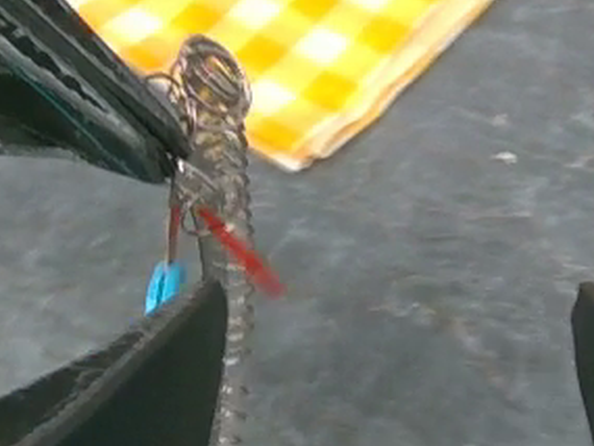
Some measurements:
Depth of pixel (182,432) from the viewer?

about 123mm

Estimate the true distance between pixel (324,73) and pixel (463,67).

about 82mm

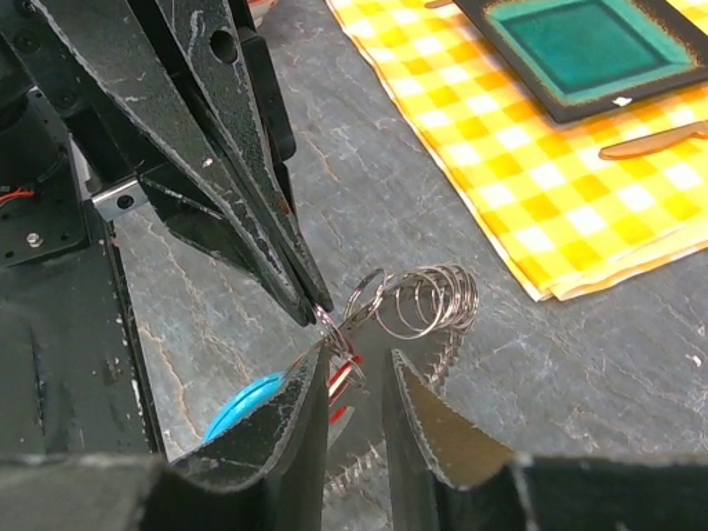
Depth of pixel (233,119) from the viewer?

about 155mm

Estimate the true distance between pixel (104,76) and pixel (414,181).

about 331mm

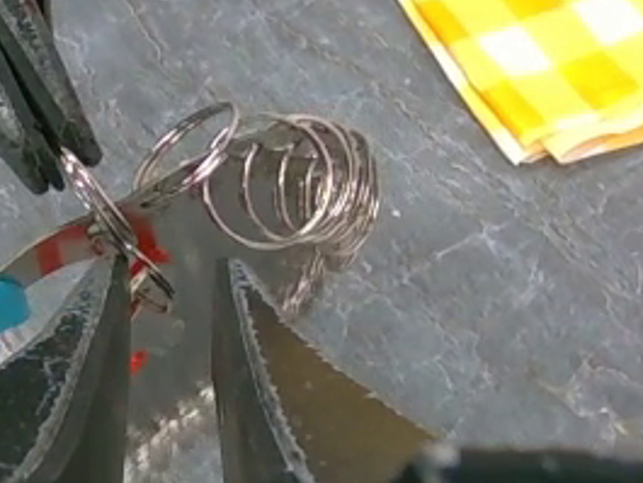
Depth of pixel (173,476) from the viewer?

about 323mm

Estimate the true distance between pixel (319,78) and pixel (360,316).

about 105mm

